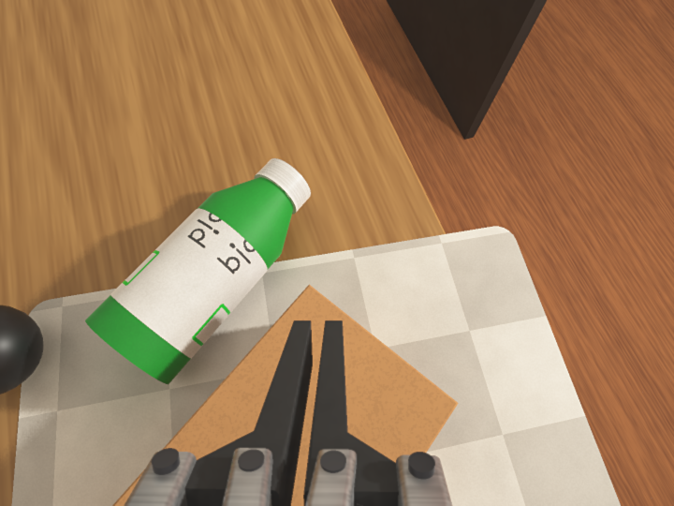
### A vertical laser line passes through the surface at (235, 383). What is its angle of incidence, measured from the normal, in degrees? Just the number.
0

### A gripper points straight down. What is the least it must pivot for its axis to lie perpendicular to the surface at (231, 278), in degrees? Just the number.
54

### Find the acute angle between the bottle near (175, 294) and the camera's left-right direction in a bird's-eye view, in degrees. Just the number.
54

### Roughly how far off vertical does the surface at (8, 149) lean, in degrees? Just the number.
90

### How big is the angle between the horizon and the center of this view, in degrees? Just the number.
67

